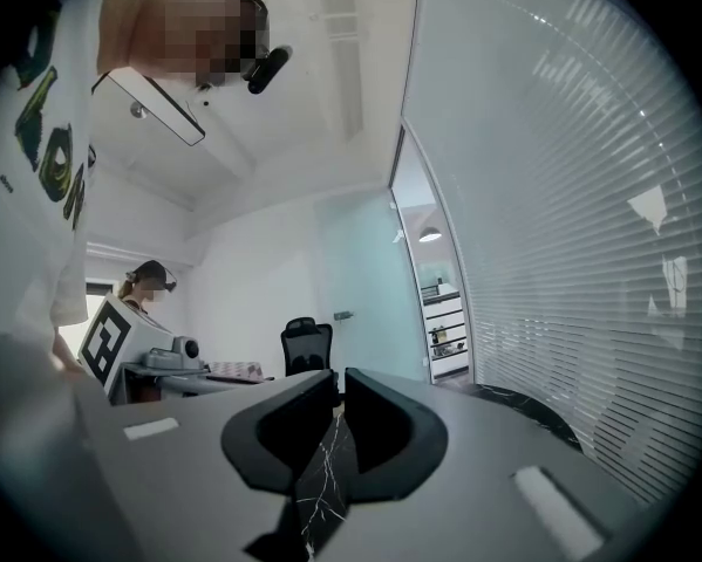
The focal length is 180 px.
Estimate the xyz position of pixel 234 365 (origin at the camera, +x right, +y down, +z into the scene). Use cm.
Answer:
(-99.2, 73.2, 126.1)

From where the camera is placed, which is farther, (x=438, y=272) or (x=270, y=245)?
(x=438, y=272)

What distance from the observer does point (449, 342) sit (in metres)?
2.039

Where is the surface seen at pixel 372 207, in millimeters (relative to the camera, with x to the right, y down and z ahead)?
(243, -834, 1929)

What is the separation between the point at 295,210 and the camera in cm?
201.4

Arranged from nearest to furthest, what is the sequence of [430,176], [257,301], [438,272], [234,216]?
[430,176] < [257,301] < [234,216] < [438,272]

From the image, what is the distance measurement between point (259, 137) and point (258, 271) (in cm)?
183.4

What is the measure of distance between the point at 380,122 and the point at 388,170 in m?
0.498

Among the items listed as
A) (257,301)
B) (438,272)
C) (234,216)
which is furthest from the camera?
(438,272)

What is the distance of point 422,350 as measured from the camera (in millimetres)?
1743

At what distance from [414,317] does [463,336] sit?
0.912 meters

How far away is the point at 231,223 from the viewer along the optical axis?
209.7 cm

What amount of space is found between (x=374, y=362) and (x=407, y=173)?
79.08 inches

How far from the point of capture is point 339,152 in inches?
81.96

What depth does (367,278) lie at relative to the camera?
1.856 meters

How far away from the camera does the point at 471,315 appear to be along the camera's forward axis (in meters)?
0.850

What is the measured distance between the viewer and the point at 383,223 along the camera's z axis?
6.237 ft

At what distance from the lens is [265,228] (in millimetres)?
2027

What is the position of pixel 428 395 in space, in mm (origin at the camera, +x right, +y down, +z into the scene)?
(37, 54, 71)

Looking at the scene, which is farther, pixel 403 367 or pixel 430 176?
pixel 403 367

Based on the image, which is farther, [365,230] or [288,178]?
[288,178]

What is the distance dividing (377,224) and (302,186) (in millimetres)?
1080

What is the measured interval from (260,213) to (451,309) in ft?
9.047
